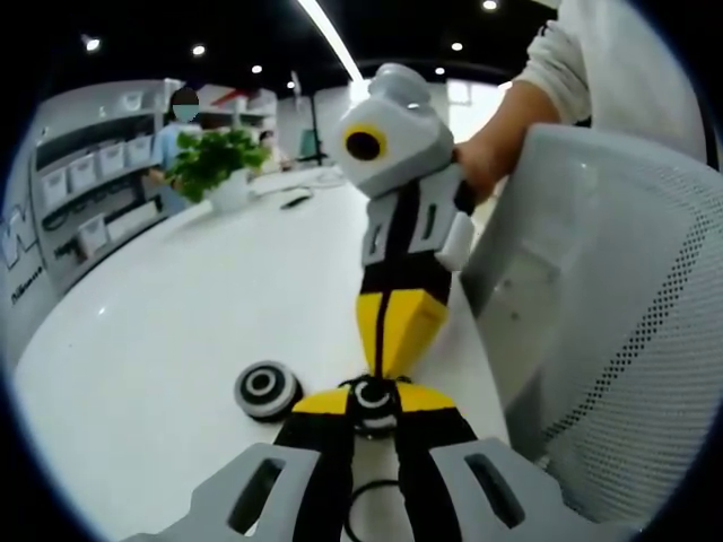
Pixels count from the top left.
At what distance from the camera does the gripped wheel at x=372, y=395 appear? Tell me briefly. Roughly 4.7 inches.
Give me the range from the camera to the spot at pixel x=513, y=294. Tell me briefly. Estimated at 7.5 inches.
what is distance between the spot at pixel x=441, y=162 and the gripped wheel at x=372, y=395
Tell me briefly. It comes to 5.7 inches.
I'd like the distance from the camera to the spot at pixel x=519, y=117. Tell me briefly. I'd estimate 6.7 inches.
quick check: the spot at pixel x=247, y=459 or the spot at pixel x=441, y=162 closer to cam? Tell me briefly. I'd say the spot at pixel x=247, y=459.
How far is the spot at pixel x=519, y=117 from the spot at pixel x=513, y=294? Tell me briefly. About 7.2 inches.
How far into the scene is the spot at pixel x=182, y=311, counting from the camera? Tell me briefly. The spot at pixel x=182, y=311 sits about 8.8 inches away.
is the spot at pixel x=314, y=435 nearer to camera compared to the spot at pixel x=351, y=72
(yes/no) yes
